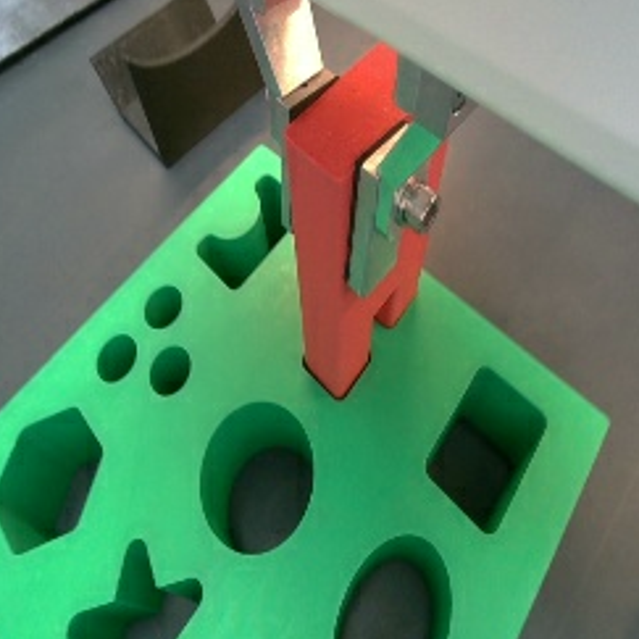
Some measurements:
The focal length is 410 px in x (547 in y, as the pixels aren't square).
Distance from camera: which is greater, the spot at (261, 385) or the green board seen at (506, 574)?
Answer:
spot at (261, 385)
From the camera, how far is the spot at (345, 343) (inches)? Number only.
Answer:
6.6
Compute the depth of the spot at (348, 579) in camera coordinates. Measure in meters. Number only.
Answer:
0.162
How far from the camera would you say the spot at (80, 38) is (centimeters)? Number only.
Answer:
43.5
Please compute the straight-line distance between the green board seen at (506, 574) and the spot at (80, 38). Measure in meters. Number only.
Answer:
0.526
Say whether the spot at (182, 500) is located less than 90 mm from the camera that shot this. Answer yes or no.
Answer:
no
